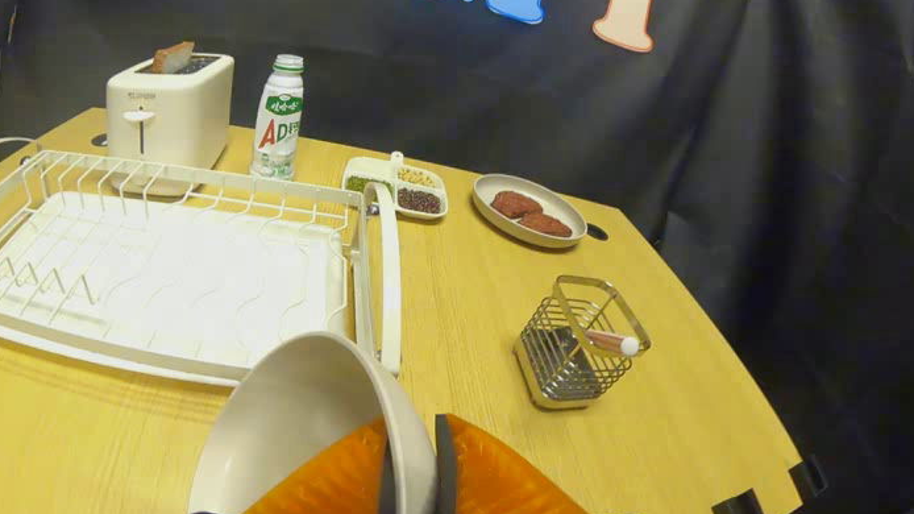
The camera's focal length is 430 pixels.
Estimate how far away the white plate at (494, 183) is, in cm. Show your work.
True span: about 21.2 cm
Edges: (472, 187), (584, 235)
Span in pixels = sqrt((584 - 472)^2 + (235 - 187)^2) = 122 px
Depth = focal length * true span / span in pixels = 430 * 21.2 / 122 = 74.7 cm
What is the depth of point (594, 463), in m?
0.291
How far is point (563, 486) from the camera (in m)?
0.267
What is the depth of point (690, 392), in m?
0.391
